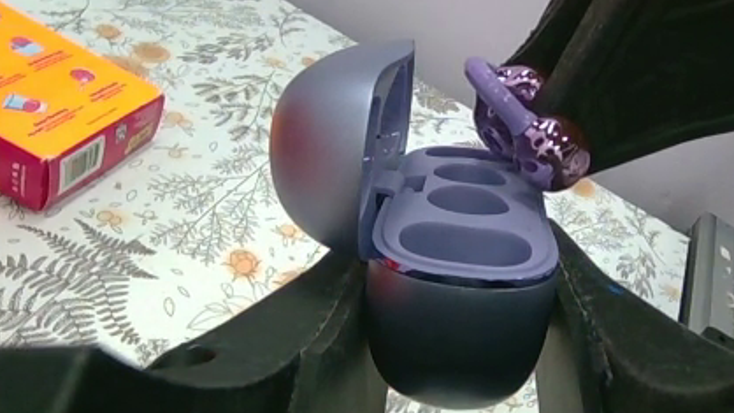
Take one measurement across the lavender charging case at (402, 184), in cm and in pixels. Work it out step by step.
Actual span ≈ 5.7 cm
Edges: (328, 57), (521, 386)
Span in pixels = √((521 − 328)² + (386 − 57)²) = 381 px
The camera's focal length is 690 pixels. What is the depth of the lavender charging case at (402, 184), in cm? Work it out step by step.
Depth = focal length × actual span / span in pixels = 690 × 5.7 / 381 = 10.3 cm
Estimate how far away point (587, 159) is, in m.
0.122
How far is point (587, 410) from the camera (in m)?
0.080
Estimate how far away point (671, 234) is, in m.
0.668
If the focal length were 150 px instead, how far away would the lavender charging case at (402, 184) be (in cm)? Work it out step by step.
Depth = focal length × actual span / span in pixels = 150 × 5.7 / 381 = 2.2 cm
